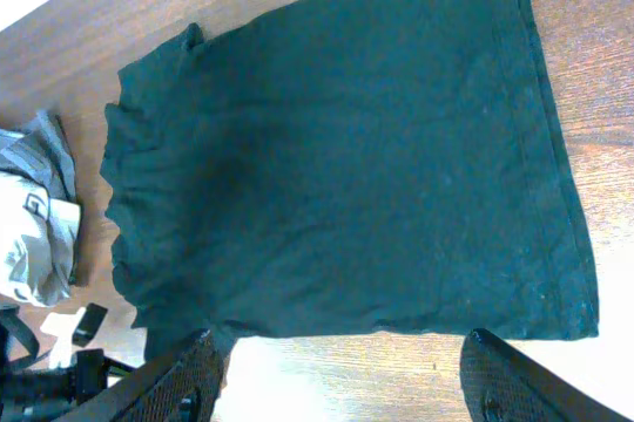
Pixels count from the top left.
### how far is the cloth @ (337, 174) in front of gripper along the direction its pointing
(Unit: m) Return JSON.
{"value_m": 0.304}

